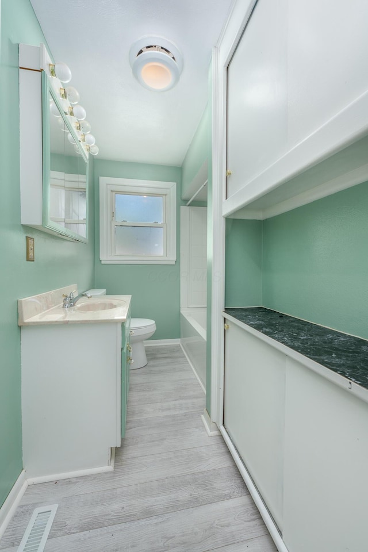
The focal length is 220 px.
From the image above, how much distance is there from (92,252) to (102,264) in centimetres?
22

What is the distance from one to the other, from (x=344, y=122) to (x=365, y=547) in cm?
102

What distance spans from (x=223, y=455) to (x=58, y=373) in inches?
41.4

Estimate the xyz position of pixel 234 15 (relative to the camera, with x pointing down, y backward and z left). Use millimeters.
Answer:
(-1406, -1193, -271)

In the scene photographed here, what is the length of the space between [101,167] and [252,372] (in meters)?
2.97

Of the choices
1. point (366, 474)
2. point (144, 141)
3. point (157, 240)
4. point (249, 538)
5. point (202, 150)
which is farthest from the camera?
point (157, 240)

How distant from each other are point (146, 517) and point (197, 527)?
23 centimetres

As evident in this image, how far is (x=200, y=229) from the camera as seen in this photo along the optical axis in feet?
10.4

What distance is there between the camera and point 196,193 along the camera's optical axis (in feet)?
8.90

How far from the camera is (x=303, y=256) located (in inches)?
45.2

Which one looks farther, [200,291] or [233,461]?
[200,291]

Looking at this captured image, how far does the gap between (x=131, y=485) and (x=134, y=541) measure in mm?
254

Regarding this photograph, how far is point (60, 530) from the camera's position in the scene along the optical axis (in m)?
0.92

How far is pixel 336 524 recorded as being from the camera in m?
0.58

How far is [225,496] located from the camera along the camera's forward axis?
1062 mm

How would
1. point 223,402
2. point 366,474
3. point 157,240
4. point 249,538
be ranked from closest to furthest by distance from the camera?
point 366,474
point 249,538
point 223,402
point 157,240

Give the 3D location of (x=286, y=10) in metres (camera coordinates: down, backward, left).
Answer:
(-0.96, -0.80, -0.37)

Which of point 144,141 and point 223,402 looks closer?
point 223,402

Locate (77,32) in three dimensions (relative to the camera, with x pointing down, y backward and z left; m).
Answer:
(-1.48, -1.34, 0.64)

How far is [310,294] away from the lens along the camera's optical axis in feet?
3.60

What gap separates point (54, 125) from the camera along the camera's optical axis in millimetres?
1298

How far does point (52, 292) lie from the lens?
1.44 metres
